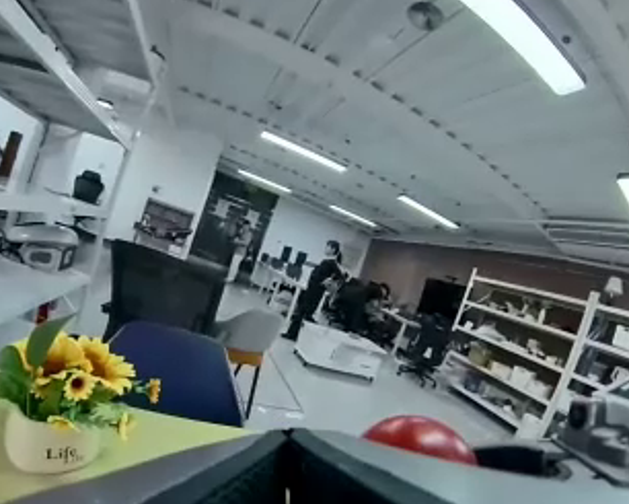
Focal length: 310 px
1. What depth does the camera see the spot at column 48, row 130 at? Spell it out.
One hundred forty-five centimetres
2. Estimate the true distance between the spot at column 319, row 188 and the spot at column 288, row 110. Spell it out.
One hundred forty-nine centimetres
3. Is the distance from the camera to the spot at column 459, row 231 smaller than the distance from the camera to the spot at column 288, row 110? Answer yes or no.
No
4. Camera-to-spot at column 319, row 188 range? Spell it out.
Five hundred five centimetres
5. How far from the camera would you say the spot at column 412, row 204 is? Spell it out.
Four hundred seventy-four centimetres
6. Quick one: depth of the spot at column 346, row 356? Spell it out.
Three hundred fifty centimetres
